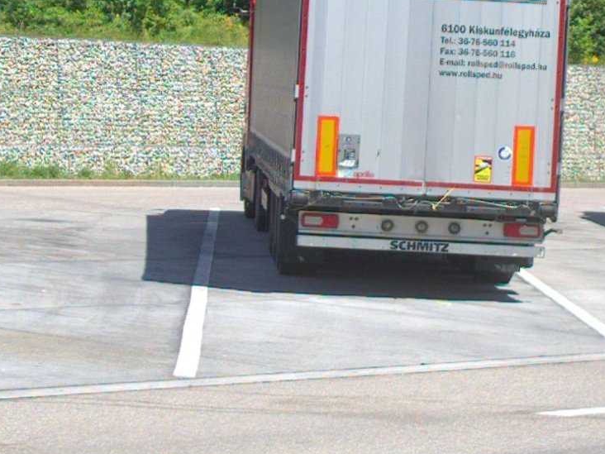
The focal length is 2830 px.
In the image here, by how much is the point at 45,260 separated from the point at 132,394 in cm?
1217

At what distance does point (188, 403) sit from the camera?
673 inches

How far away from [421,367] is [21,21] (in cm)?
3306

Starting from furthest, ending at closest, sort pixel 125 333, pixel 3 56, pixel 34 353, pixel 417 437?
pixel 3 56, pixel 125 333, pixel 34 353, pixel 417 437

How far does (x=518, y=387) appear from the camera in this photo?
18.6 meters

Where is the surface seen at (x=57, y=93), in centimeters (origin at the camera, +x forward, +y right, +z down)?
(5253, -455, -248)

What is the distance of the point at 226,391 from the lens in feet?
59.7

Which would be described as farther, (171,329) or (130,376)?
(171,329)

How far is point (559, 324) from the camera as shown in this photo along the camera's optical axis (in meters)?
24.5

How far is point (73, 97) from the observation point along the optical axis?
52822mm

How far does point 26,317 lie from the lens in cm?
2276

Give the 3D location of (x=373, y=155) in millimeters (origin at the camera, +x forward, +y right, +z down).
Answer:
(26686, 671, -674)

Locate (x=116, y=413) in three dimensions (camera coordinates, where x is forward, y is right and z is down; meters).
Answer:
(16.31, -1.07, 1.07)

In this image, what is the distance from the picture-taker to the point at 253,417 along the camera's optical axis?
16194mm

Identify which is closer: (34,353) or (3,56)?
(34,353)

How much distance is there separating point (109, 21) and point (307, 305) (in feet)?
104

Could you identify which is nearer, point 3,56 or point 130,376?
point 130,376

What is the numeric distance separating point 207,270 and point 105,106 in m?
24.4

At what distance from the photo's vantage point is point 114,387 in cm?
1831

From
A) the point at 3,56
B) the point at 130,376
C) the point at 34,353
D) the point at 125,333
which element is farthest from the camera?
the point at 3,56

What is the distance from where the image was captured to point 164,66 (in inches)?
2151

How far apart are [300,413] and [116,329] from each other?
6.03 meters

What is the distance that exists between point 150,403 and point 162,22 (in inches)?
1624
